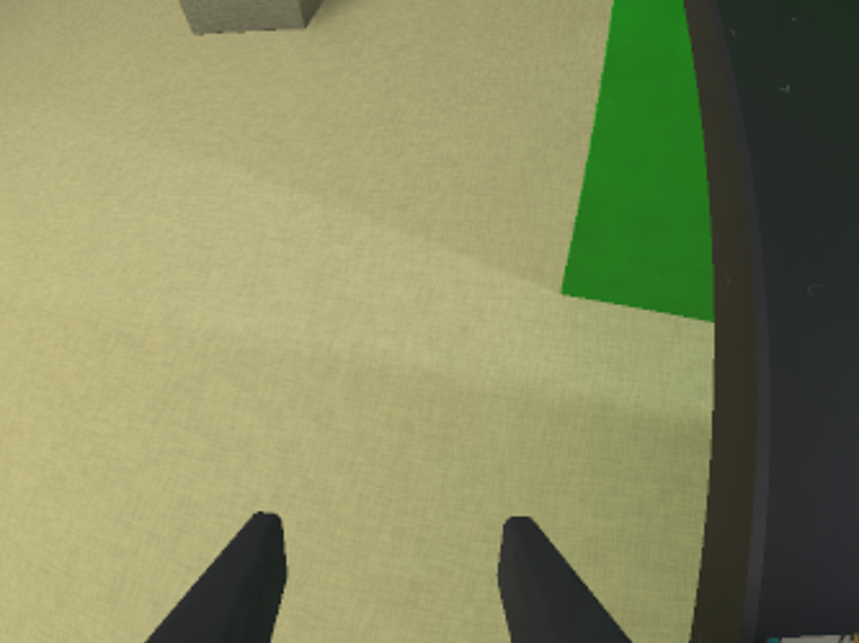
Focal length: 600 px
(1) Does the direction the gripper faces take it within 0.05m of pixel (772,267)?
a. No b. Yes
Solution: a. No
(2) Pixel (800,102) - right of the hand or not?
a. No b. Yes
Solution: b. Yes
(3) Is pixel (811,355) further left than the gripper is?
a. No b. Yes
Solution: a. No
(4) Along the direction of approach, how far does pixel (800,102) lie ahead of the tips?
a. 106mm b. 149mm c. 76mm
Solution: c. 76mm
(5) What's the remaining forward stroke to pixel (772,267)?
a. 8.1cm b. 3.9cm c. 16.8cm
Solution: b. 3.9cm
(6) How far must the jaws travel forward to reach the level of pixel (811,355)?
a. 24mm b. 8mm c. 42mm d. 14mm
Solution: a. 24mm
